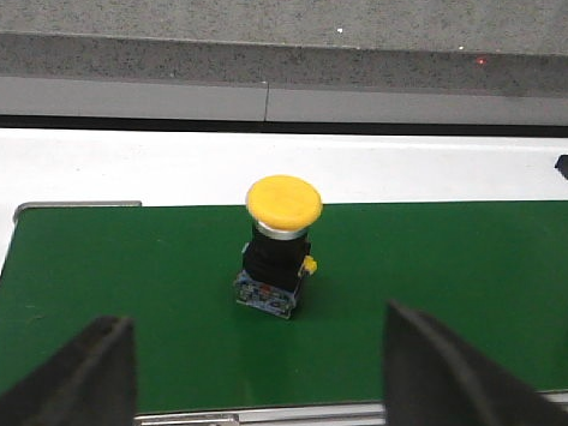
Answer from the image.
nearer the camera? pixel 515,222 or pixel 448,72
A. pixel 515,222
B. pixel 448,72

A. pixel 515,222

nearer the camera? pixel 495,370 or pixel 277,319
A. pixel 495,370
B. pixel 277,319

A. pixel 495,370

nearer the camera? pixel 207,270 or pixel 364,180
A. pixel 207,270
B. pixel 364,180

A. pixel 207,270

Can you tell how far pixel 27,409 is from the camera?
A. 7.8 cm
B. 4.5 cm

A. 7.8 cm

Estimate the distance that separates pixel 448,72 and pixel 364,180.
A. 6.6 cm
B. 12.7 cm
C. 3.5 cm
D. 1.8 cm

B. 12.7 cm

